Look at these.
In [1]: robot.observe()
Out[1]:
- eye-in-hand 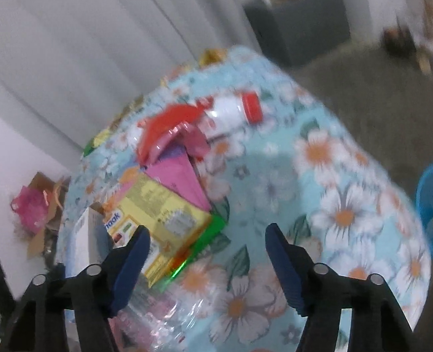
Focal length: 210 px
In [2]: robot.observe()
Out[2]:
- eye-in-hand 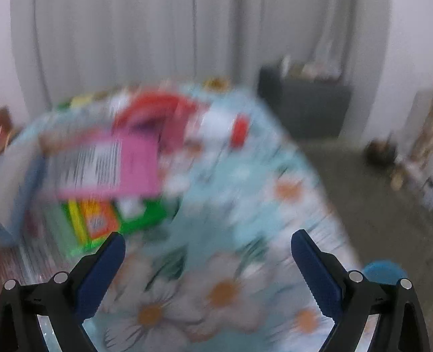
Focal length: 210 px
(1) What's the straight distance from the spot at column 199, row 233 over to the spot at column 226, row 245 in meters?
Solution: 0.026m
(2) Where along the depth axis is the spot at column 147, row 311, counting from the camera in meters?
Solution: 0.125m
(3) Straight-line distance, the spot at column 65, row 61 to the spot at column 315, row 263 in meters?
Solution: 1.253m
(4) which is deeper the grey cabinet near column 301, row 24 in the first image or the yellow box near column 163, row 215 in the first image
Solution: the grey cabinet
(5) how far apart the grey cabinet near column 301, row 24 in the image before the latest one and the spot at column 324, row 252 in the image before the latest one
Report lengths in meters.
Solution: 1.038m
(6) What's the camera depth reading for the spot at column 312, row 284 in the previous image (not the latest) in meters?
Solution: 0.066m
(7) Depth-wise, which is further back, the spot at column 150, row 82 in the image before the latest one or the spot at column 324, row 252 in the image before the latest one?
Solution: the spot at column 150, row 82 in the image before the latest one
